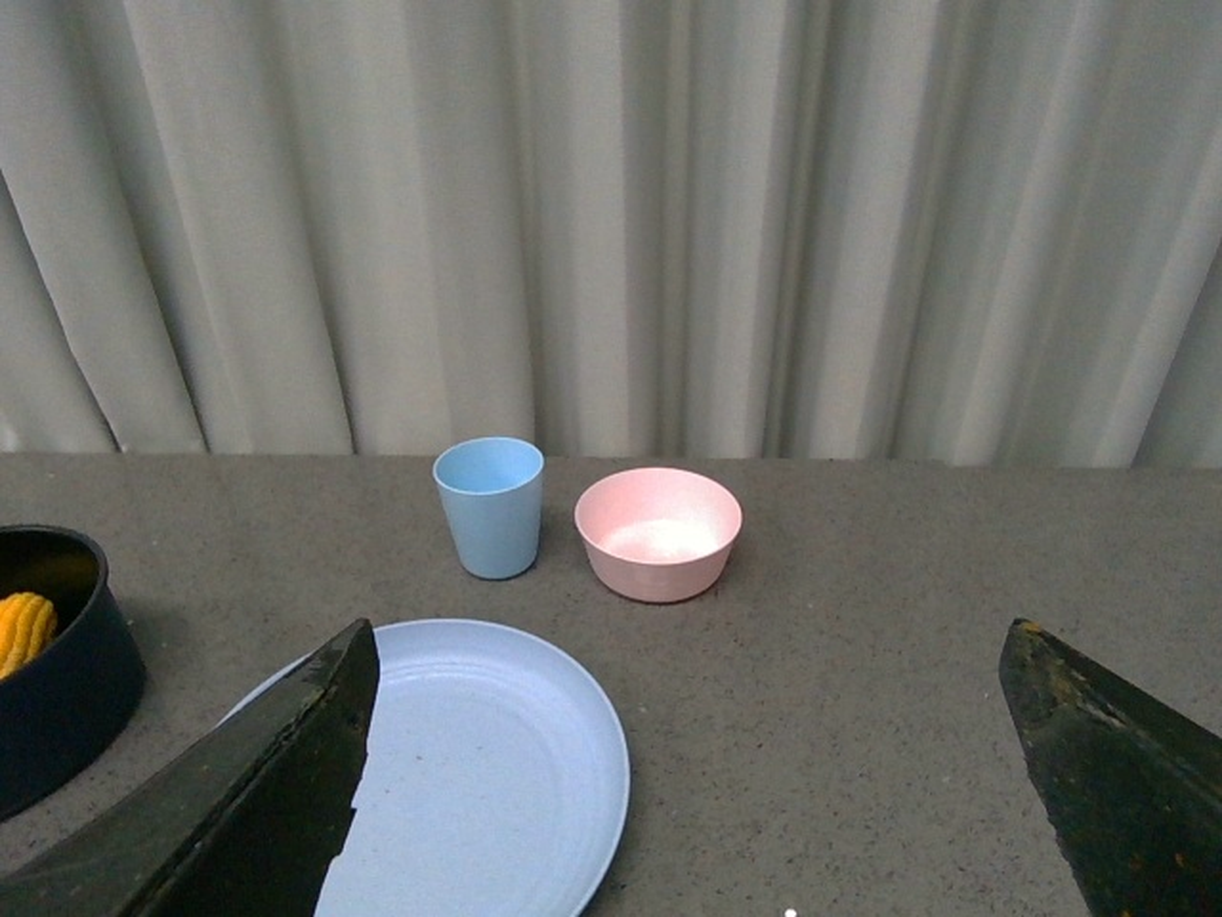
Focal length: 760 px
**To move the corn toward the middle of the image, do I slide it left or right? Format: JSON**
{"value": "right"}

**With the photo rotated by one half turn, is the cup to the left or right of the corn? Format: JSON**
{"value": "left"}

